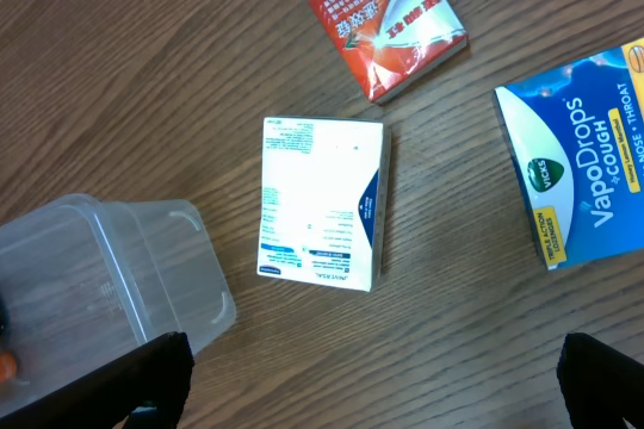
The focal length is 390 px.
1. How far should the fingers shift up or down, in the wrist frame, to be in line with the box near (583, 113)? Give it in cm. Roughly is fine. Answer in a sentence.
From the hand camera's perspective, the box near (583, 113) is offset from the gripper centerline by 3 cm up.
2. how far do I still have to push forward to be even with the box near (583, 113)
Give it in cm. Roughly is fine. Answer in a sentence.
The forward distance from the fingertips along the gripper's axis to the box near (583, 113) is 15 cm.
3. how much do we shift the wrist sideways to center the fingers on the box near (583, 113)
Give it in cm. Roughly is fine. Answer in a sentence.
The left/right displacement of the box near (583, 113) relative to the tool tip is 12 cm to the right.
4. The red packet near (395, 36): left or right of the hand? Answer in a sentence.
Aligning the TCP with the red packet near (395, 36) requires a shift to the right.
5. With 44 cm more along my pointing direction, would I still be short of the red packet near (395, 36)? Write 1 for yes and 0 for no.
0
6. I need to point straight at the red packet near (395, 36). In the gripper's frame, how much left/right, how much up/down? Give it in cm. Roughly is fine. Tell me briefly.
You'd move 1 cm to the right and 7 cm up.
